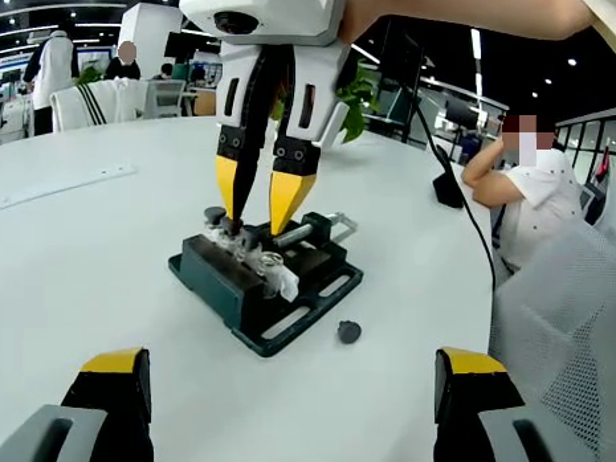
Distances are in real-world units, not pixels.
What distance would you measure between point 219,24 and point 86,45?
22.749ft

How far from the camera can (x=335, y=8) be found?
119 mm

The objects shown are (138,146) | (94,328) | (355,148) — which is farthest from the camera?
(355,148)

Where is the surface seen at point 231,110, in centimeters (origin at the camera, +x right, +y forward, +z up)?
(-5.1, 17.3, 8.2)

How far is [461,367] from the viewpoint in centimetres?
8.4

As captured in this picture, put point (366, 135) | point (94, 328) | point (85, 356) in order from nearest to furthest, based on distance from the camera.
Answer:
point (85, 356) < point (94, 328) < point (366, 135)

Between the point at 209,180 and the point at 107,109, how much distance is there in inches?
31.54

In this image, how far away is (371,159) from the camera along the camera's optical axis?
3.003 feet

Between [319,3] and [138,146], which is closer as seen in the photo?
[319,3]

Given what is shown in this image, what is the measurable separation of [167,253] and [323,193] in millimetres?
313

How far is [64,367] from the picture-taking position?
117 millimetres

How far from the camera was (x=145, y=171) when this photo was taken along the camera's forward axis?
444mm

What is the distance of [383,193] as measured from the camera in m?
0.594

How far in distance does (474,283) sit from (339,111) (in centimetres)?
31.0

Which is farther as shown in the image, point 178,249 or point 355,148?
point 355,148

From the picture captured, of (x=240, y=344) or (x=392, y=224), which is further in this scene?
(x=392, y=224)

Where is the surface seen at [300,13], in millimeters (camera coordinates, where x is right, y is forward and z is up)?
(-2, 104, 103)

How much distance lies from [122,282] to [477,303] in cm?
38.8

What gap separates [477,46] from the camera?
3660mm

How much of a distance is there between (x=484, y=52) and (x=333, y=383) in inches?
234.32

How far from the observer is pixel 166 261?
24.7 cm

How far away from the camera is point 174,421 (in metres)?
0.121

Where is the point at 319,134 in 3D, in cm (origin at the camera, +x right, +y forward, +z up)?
(0.8, 16.1, 5.8)
